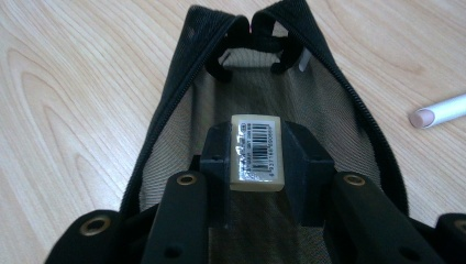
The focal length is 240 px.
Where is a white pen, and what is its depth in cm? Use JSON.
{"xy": [447, 110], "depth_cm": 14.9}
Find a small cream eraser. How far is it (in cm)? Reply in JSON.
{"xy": [256, 161], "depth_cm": 9.8}
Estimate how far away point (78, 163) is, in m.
0.17
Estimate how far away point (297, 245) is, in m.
0.14
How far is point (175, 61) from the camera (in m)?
0.11
